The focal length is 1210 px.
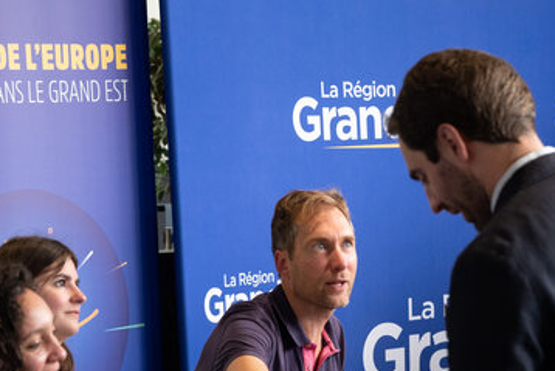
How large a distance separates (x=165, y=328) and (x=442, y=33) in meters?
1.54

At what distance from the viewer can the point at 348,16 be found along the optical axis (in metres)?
4.26

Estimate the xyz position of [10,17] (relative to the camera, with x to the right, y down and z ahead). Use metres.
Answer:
(-0.94, -0.59, 4.33)

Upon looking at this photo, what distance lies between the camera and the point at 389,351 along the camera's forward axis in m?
4.29

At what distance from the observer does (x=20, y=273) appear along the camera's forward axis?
2277 mm

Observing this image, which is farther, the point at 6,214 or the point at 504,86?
the point at 6,214

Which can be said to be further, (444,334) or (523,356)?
(444,334)

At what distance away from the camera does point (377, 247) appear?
4.25m

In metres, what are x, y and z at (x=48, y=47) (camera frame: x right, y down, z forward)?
(-0.82, -0.49, 4.40)

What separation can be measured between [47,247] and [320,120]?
141cm

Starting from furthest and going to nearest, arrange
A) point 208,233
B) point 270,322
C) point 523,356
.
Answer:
1. point 208,233
2. point 270,322
3. point 523,356

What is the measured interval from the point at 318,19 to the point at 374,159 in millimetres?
521

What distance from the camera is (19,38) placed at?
435cm

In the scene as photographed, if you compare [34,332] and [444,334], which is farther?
[444,334]

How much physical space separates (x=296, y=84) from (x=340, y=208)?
1303 millimetres

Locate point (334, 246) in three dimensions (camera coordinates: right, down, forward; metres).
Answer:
(0.13, 0.14, 2.87)

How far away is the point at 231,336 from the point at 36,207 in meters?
1.73

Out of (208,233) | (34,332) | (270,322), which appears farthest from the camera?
(208,233)

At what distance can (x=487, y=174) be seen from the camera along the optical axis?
1.72 meters

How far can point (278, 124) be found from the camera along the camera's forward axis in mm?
4185

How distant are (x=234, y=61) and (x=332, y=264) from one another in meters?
1.43

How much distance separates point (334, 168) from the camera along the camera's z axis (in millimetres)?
4239

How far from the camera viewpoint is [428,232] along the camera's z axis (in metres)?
4.31
